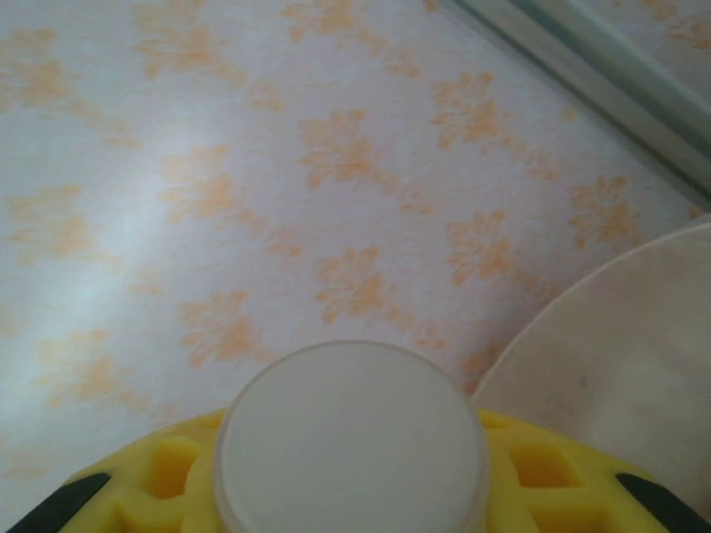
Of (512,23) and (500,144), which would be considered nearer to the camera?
(512,23)

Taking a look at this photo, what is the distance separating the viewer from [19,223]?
0.271 meters

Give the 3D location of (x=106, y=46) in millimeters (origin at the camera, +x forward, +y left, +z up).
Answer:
(270, 160, 136)

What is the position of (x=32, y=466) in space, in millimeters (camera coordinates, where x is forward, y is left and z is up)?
(279, 212, -133)

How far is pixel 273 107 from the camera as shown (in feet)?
0.926

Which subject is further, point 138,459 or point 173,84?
point 173,84

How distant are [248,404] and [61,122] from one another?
0.292 meters

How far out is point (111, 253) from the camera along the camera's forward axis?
0.277 meters

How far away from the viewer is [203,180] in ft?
0.921

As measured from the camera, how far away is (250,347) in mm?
290

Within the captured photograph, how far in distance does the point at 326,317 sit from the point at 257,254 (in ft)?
0.204

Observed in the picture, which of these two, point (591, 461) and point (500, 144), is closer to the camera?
point (591, 461)

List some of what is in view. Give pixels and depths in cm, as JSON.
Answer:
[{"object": "white-capped bottle", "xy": [350, 426], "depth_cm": 5.7}]

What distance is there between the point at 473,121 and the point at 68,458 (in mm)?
351

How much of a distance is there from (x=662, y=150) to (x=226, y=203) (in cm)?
29.5

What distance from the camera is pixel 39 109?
0.881ft

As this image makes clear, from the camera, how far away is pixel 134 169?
0.276 meters

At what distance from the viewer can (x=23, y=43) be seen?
0.266 metres
